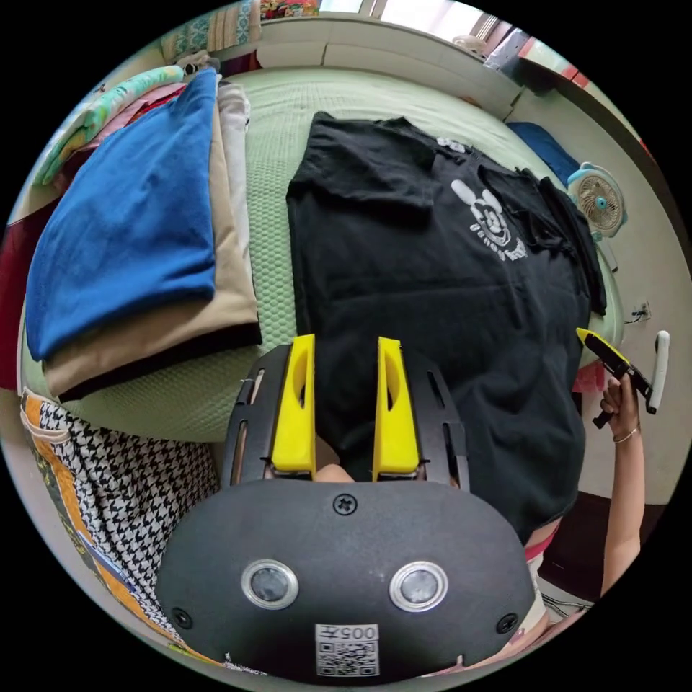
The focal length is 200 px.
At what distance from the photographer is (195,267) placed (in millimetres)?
117

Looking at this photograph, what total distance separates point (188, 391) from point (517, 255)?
0.466m

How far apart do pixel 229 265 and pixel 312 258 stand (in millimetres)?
81

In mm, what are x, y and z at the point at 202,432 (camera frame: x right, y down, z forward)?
(-169, 93, 184)

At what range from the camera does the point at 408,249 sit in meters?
0.203

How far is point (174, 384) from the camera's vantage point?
15.9cm

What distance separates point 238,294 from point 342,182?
0.596 feet

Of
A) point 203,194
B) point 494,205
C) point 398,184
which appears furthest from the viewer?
point 494,205

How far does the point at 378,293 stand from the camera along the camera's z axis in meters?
0.196

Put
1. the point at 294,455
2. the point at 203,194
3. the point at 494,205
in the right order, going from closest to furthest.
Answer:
the point at 294,455, the point at 203,194, the point at 494,205

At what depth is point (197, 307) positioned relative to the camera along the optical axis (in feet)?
0.416

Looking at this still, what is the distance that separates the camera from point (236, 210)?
13.6 centimetres

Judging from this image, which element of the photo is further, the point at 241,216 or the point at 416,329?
the point at 416,329

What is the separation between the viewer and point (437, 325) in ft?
0.659

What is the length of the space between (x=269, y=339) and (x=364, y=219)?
16.5 cm

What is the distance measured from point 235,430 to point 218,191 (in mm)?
191

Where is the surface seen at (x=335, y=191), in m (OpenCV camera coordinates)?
(-0.017, -0.182, 0.189)

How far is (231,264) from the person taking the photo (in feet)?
0.452

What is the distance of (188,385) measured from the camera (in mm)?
163

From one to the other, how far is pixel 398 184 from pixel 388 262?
0.124 m

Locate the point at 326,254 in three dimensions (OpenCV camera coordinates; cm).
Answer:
(-2.4, -9.7, 19.0)

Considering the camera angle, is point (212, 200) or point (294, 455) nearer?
point (294, 455)
